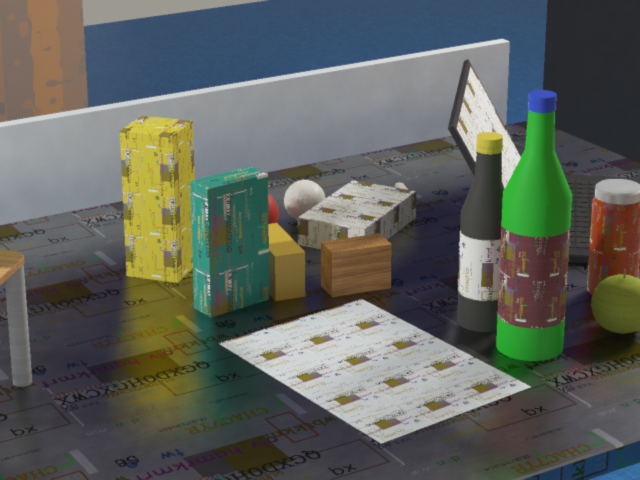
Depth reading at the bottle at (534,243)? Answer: 1.78 metres.
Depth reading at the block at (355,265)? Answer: 2.00 metres.
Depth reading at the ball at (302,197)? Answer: 2.21 metres.
